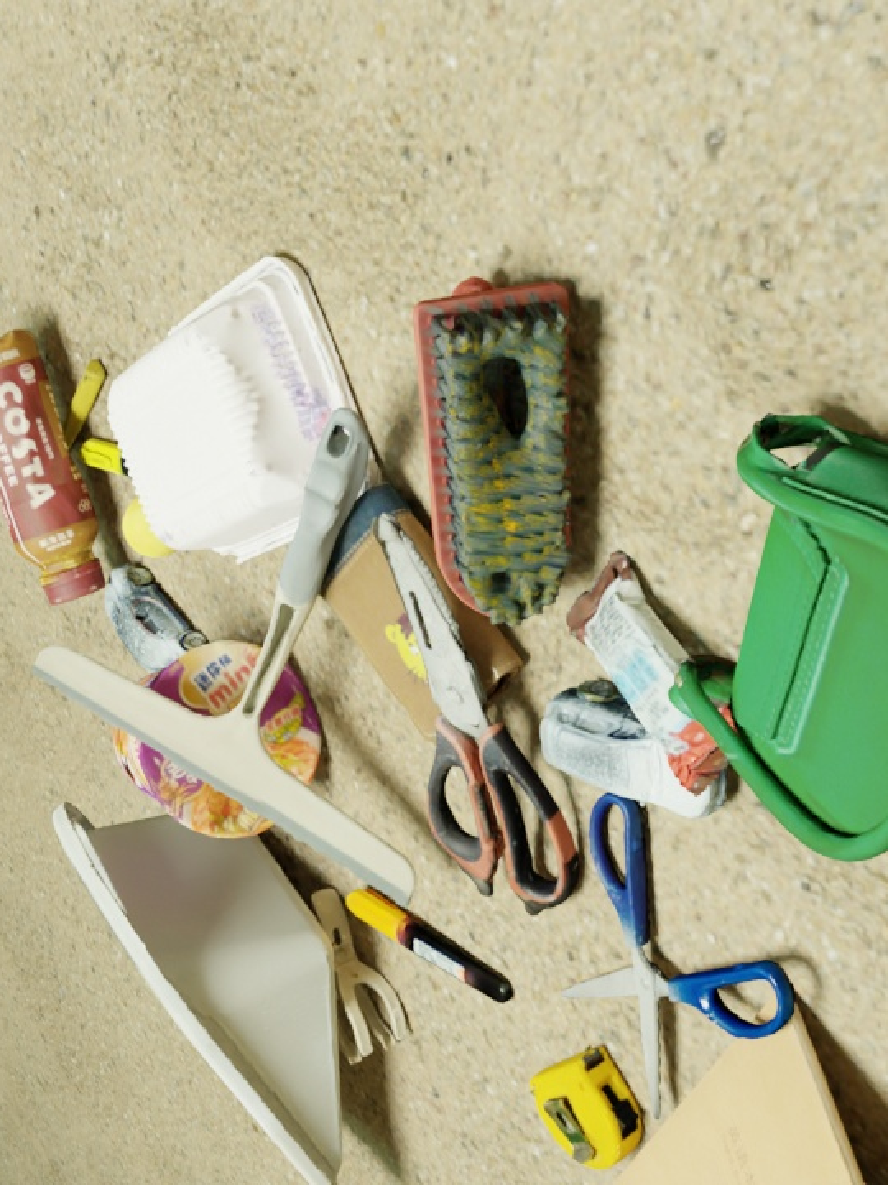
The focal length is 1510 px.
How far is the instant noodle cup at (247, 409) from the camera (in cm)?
80.7
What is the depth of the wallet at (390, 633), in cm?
74.8
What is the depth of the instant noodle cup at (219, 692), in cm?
89.7
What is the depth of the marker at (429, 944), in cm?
84.8
